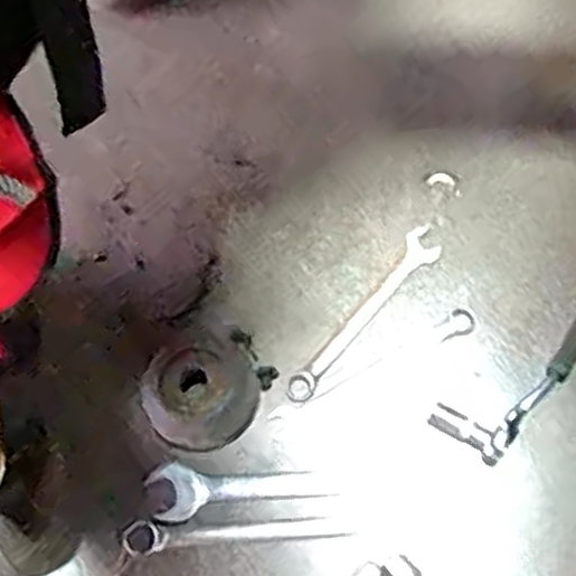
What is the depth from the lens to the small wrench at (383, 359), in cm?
64.4
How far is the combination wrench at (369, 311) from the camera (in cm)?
65.6
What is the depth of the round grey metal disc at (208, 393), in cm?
62.8
